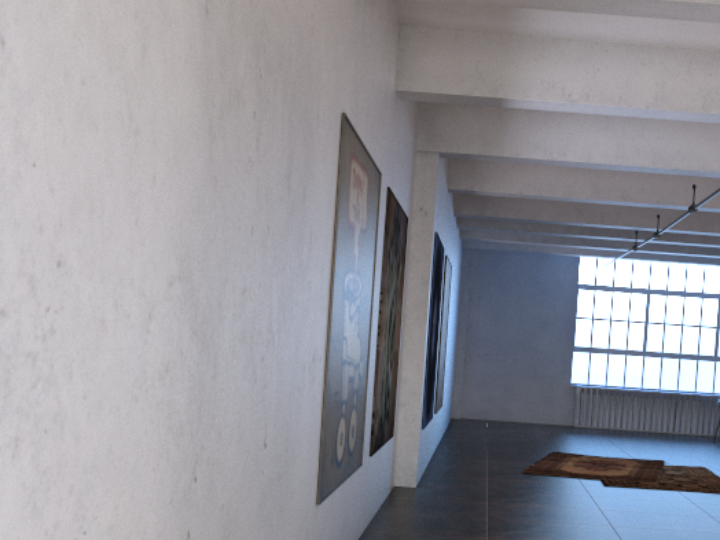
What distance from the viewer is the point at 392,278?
1057 cm

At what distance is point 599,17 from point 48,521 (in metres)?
7.28

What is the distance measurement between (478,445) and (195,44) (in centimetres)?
1543

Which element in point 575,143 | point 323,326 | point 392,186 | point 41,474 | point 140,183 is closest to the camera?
point 41,474

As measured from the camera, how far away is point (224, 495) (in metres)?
4.21

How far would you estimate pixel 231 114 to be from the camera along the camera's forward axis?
158 inches

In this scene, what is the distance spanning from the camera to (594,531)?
10.1 meters

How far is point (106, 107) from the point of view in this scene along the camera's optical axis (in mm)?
2789

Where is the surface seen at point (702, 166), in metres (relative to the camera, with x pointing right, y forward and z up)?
(3.51, 12.34, 1.07)

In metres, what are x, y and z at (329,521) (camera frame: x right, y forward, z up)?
(-0.19, 7.18, -1.49)

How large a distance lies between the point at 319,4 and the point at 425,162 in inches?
279

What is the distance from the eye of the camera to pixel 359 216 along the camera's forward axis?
7.75 m

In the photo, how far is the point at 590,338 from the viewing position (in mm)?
25361

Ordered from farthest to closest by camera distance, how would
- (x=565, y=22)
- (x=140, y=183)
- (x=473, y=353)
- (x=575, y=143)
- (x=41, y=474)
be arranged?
(x=473, y=353), (x=575, y=143), (x=565, y=22), (x=140, y=183), (x=41, y=474)

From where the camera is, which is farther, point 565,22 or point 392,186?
point 392,186

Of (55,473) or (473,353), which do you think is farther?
(473,353)

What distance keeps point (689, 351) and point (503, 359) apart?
3.94 m

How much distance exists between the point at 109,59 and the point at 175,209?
2.20 ft

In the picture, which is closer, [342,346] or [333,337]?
[333,337]

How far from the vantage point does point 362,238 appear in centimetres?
798

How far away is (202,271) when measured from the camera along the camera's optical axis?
3741mm

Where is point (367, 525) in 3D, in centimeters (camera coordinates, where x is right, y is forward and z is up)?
(5, 973, -205)

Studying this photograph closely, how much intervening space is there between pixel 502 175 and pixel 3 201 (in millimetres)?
13447
